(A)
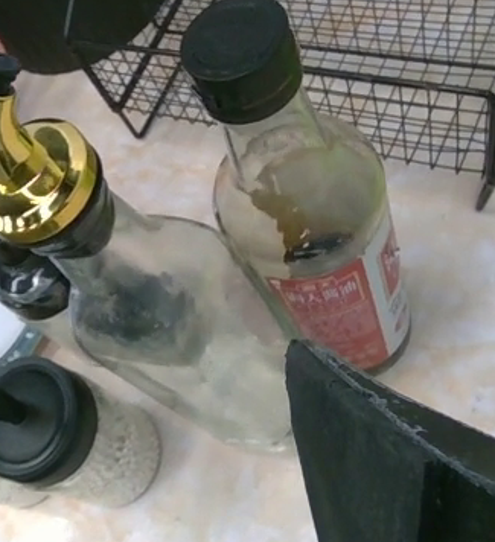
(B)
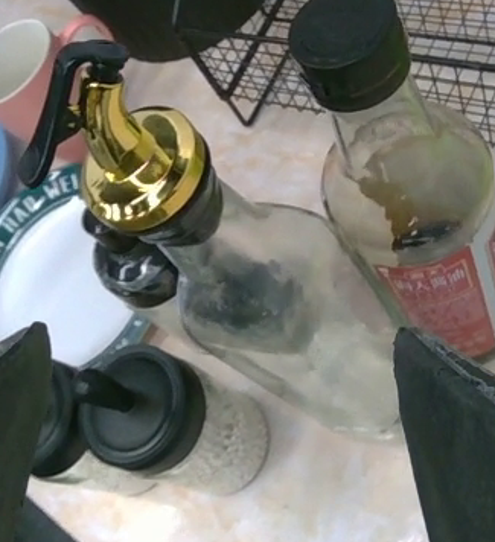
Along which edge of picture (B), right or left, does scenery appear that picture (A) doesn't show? Left
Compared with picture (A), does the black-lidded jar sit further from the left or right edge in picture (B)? Left
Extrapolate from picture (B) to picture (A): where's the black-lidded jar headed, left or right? Left
